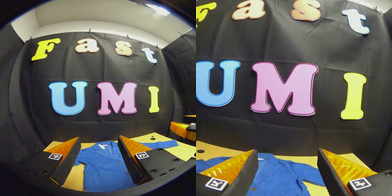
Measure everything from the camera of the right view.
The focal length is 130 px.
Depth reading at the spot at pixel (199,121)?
67 centimeters
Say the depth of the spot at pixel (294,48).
69 centimeters
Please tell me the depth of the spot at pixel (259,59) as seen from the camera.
68 centimeters
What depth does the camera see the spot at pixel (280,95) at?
68 centimeters
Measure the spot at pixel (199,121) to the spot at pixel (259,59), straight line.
61 centimeters
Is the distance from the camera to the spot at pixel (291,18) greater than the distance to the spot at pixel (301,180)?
Yes
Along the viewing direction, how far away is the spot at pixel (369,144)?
76 centimeters
